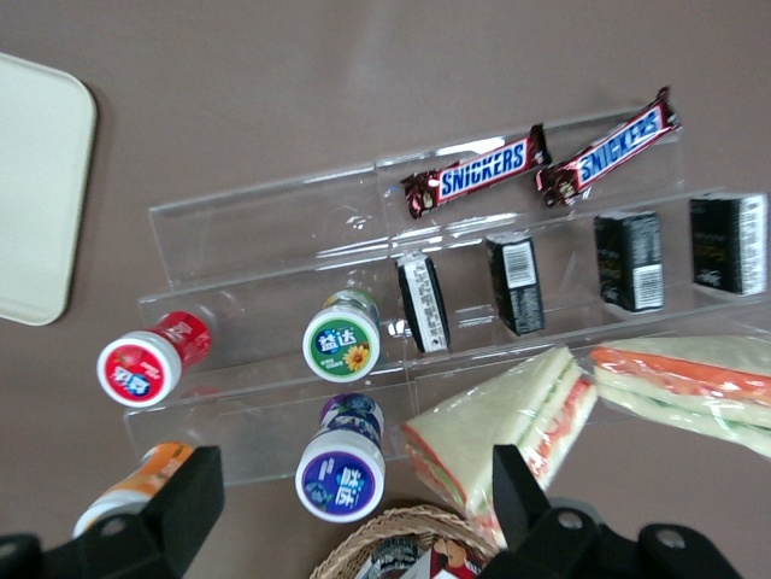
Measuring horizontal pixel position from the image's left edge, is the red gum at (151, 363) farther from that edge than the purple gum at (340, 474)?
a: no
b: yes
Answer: a
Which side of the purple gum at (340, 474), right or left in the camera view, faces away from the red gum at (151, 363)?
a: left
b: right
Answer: b
